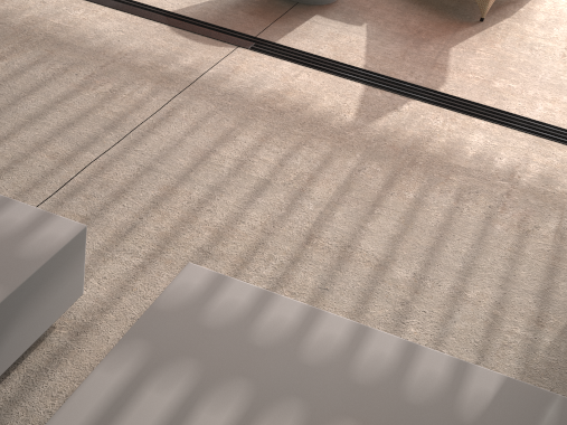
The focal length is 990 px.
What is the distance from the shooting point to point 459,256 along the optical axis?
285cm

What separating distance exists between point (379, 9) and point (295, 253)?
2.05 meters

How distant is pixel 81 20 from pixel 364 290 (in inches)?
72.3

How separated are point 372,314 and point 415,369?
21.2 inches

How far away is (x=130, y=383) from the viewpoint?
191cm

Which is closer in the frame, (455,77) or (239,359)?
(239,359)

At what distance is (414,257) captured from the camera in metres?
2.82

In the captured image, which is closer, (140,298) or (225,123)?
(140,298)

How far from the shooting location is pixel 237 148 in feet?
10.5

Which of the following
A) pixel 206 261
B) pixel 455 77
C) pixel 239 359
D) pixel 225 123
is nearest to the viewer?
pixel 239 359

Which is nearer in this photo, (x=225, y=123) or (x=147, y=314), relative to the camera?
(x=147, y=314)

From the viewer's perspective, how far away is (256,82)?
11.9 feet

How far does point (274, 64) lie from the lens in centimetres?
378

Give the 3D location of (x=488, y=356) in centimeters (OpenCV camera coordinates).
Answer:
(52, 36, 250)

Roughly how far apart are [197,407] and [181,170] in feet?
4.17

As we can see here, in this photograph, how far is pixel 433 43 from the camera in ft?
13.9

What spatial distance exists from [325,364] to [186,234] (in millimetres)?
858

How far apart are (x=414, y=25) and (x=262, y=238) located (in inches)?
76.3

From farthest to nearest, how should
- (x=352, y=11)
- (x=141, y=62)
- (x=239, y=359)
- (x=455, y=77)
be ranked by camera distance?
1. (x=352, y=11)
2. (x=455, y=77)
3. (x=141, y=62)
4. (x=239, y=359)

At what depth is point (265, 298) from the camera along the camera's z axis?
7.14ft

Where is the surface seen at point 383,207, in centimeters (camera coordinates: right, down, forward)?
(31, -2, 302)

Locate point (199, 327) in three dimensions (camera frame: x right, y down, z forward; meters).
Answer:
(-0.17, 0.23, 2.07)

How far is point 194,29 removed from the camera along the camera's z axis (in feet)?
12.9
